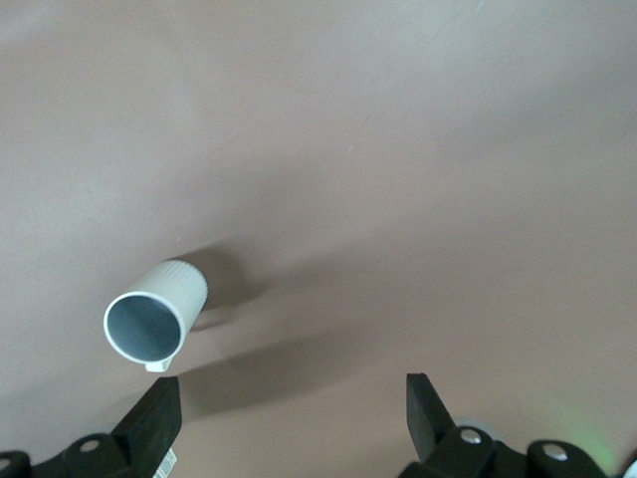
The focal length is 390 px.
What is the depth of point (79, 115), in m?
0.410
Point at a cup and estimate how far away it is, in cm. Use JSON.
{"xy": [149, 321], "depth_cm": 44.1}
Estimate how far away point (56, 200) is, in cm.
43.8
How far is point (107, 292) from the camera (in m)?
0.474
